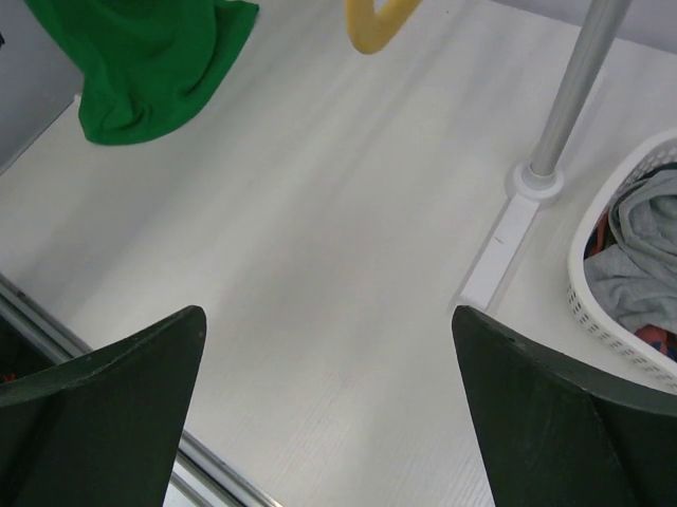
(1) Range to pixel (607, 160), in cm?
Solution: Maybe 48.5 cm.
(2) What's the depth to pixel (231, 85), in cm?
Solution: It's 61.2 cm away.
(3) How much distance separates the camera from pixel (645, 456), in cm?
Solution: Its depth is about 5.8 cm.
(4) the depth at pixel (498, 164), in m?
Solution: It's roughly 0.503 m from the lens.
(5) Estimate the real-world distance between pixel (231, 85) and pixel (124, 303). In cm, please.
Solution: Just about 34.7 cm.
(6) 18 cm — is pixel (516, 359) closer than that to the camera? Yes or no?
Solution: Yes.
